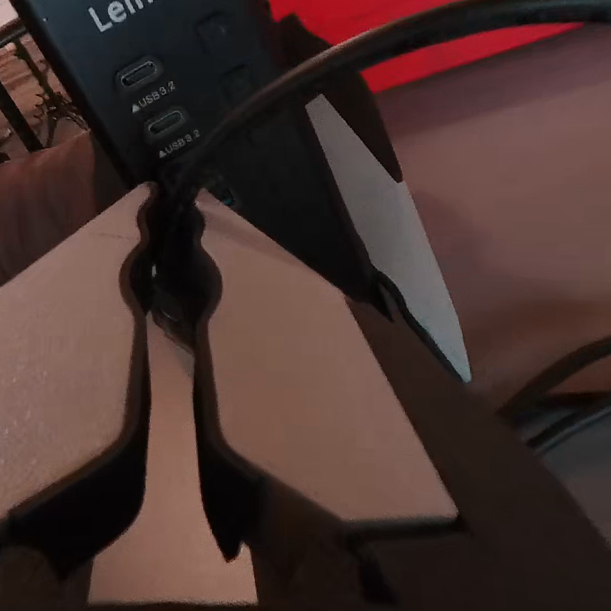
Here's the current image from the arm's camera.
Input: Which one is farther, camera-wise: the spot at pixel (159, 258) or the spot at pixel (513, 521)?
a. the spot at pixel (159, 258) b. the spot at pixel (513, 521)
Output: a
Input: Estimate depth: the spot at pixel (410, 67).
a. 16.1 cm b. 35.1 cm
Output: b
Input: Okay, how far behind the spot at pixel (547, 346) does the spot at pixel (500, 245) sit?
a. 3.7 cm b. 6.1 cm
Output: a
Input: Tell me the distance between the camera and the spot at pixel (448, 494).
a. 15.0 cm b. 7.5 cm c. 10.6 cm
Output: b
